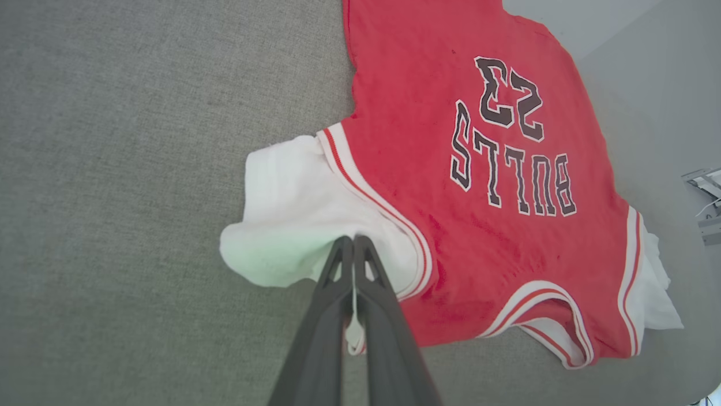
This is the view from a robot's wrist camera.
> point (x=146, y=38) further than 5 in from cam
yes
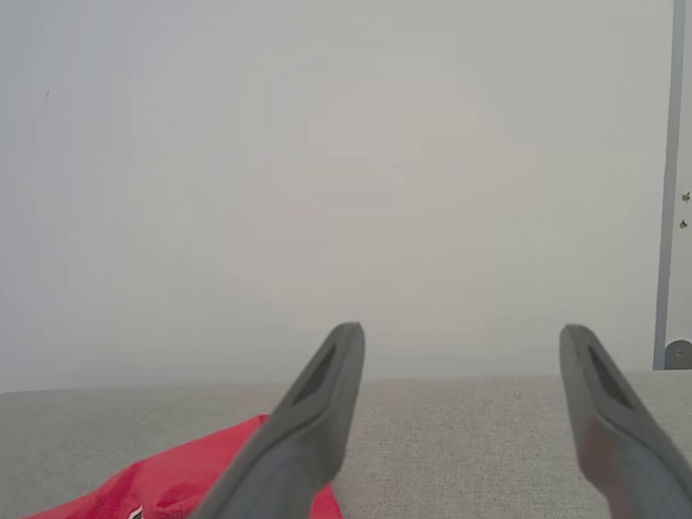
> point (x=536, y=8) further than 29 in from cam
no
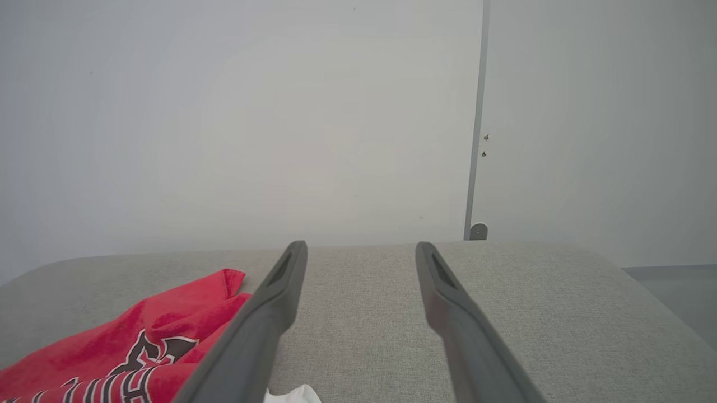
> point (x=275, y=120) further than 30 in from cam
no
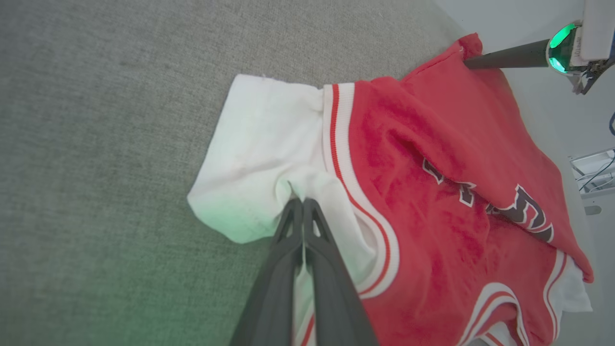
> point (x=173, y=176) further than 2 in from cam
yes
